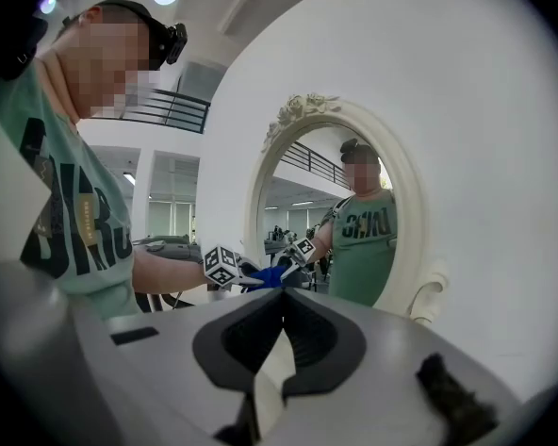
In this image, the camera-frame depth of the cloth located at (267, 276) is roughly 0.452 m.
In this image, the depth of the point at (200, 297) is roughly 0.748 m.
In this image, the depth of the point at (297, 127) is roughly 0.362 m.
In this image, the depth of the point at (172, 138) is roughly 1.922 m.
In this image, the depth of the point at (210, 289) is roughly 0.403 m.
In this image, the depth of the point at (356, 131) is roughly 0.228 m.
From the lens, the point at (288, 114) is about 0.342 m away.
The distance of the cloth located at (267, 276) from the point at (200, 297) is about 0.594 m.
